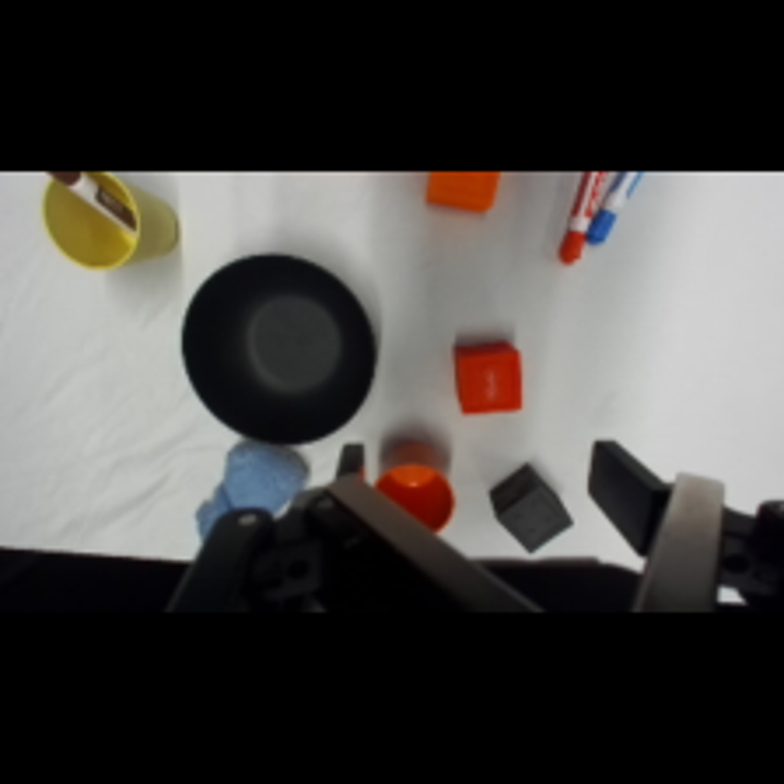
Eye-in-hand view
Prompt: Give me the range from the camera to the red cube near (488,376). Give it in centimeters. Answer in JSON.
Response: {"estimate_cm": 39.8}

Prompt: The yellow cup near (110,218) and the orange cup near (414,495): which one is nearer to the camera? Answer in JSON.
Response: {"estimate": "yellow cup"}

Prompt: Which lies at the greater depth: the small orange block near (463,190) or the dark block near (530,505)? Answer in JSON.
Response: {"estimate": "dark block"}

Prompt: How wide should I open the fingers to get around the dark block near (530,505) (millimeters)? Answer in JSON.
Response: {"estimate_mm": 58}

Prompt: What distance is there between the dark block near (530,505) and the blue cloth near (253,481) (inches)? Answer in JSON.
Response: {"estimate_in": 11.2}

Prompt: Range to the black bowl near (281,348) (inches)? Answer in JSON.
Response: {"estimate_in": 17.5}

